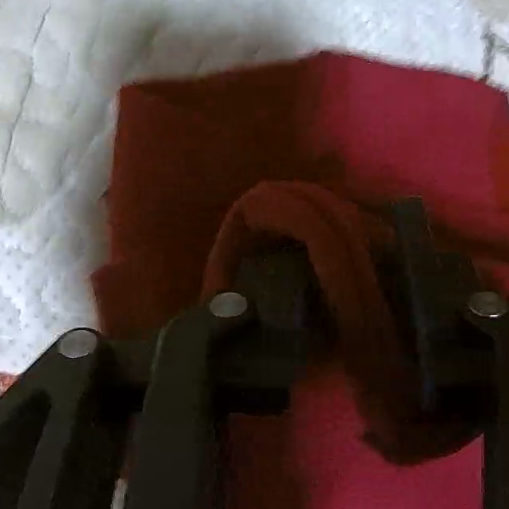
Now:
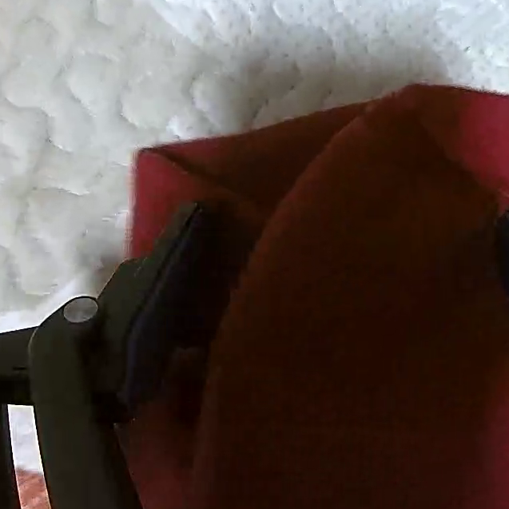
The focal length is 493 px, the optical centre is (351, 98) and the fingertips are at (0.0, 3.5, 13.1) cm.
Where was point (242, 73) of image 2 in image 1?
[190, 29]
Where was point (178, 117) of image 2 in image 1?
[139, 61]
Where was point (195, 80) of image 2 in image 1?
[153, 32]
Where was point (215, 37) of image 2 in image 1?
out of view
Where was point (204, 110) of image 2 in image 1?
[160, 58]
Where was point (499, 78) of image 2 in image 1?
[392, 47]
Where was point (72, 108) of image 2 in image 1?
[51, 51]
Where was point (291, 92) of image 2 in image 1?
[228, 47]
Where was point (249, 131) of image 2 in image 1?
[198, 77]
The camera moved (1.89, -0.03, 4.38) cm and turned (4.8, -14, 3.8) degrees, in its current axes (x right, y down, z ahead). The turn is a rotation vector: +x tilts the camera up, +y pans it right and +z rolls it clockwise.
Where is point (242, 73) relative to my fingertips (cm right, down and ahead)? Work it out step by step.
In image 1: (190, 29)
Lens distortion: too large to triangulate
Estimated depth ≈ 16.7 cm
Right of the camera = (x − centre x) × depth / focal length = (242 − 351) × 16.7 / 493 = -3.7 cm
Down from the camera = (y − centre y) × depth / focal length = (73 − 98) × 16.7 / 493 = -0.8 cm
From the fingertips = (right, down, depth) − fingertips = (-3.7, -0.8, 16.7) − (0.0, 3.5, 13.1) = (-3.7, -4.3, 3.6) cm
If I closed now, would that point be between the fingertips? no
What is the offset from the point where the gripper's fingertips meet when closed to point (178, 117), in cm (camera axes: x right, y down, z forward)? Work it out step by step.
In image 1: (139, 61)
Lens distortion: too large to triangulate
Estimated depth ≈ 15.4 cm
Right of the camera ≈ -5.7 cm
Down from the camera ≈ 0.6 cm
From the fingertips = (right, down, depth) − fingertips = (-5.7, 0.6, 15.4) − (0.0, 3.5, 13.1) = (-5.7, -2.9, 2.3) cm
If I closed now, would that point be between the fingertips? no
